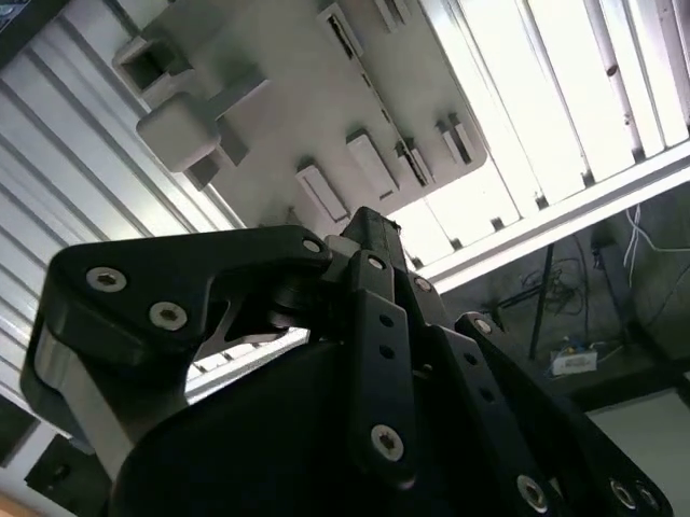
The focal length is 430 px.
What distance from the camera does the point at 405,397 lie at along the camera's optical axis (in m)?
0.08

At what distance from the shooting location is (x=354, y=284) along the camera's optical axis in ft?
0.36

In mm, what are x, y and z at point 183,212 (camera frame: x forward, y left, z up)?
(385, 144, 38)

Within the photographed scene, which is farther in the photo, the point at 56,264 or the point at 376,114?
the point at 376,114

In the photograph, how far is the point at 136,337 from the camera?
68 mm

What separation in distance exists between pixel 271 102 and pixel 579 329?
150.6cm

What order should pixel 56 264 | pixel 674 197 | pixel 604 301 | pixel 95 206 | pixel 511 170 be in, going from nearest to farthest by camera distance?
pixel 56 264 → pixel 511 170 → pixel 95 206 → pixel 674 197 → pixel 604 301

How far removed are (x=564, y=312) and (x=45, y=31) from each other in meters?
1.54

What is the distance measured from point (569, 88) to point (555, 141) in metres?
0.04

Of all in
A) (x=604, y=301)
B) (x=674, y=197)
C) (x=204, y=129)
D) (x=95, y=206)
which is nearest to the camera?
(x=204, y=129)

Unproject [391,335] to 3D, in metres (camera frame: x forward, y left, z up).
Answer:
(0.092, -0.010, -0.017)

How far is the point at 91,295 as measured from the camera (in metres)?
0.07

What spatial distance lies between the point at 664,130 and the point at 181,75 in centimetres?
36.6

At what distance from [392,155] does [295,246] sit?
0.801ft

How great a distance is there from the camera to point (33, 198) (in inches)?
15.10

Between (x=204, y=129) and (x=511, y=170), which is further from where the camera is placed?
(x=511, y=170)

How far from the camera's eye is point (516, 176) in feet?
1.16

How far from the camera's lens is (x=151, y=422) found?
0.223ft

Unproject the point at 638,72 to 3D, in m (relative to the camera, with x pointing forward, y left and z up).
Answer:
(0.309, -0.216, 0.134)

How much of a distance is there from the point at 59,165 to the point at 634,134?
18.76 inches

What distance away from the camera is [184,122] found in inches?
7.71

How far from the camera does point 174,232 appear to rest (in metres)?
0.40
